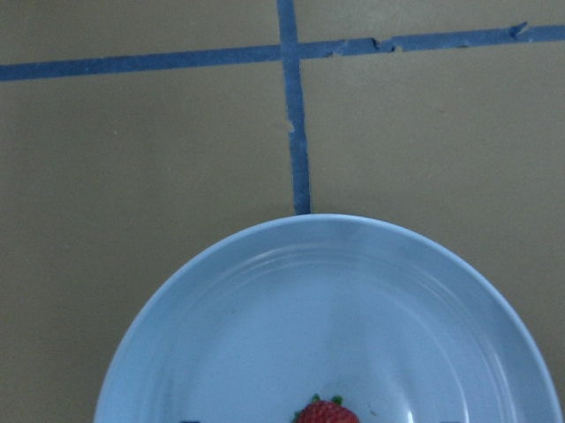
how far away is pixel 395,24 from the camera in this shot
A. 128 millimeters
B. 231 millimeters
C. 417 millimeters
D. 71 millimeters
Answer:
B.
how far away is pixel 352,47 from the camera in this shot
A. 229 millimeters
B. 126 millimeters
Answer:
A.
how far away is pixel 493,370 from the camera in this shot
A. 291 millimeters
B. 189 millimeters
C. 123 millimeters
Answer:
B.
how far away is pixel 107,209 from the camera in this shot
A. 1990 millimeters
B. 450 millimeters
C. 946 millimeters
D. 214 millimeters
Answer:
D.
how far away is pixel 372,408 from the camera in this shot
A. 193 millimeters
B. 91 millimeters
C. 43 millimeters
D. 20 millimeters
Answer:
A.
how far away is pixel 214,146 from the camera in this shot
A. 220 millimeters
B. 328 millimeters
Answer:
A.
